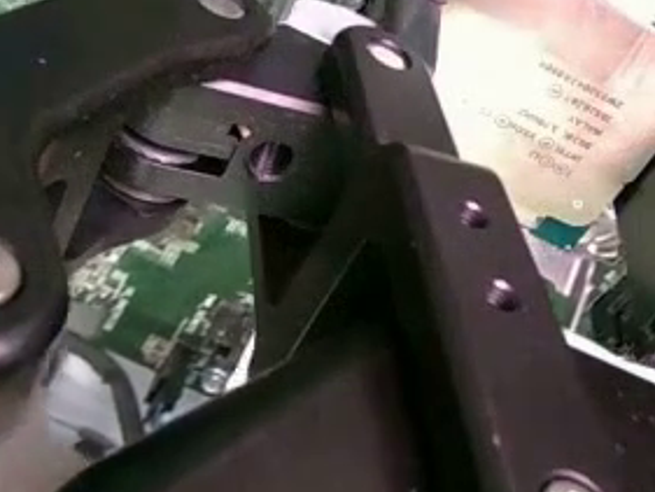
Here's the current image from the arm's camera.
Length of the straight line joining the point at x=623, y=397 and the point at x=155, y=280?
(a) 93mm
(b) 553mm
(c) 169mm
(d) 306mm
c

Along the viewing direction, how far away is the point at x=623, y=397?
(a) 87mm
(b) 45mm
a

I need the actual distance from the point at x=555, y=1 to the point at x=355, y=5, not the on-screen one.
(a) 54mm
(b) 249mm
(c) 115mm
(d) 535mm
a

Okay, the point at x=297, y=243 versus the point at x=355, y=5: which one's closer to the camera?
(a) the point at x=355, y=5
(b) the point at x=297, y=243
b

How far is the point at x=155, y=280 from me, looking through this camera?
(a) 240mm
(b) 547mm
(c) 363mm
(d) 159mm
a

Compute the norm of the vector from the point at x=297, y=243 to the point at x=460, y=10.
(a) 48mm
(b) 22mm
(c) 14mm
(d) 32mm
a

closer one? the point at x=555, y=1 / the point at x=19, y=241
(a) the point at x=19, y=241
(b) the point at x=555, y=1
a

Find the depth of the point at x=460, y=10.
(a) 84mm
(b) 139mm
b

